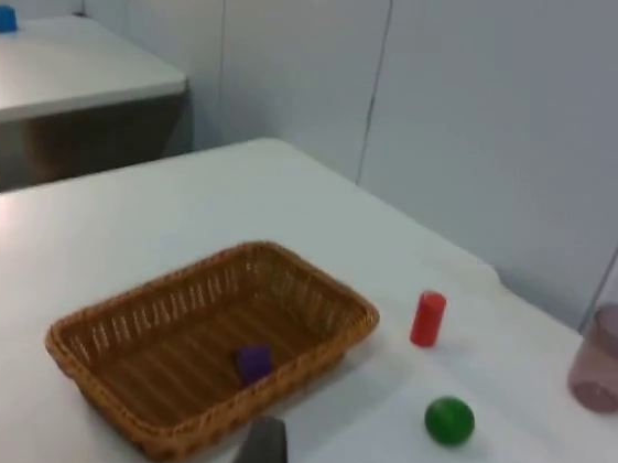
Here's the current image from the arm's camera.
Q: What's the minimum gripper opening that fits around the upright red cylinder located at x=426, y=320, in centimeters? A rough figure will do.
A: 3 centimeters.
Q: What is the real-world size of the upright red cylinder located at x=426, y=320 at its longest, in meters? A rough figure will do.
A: 0.06 meters.
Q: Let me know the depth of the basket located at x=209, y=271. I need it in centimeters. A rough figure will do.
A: 74 centimeters.
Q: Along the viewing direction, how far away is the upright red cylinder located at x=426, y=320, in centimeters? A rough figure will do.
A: 73 centimeters.
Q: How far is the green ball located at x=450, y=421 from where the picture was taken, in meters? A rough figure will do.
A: 0.61 meters.
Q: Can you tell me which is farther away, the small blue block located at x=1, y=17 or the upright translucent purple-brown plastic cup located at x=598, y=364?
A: The small blue block.
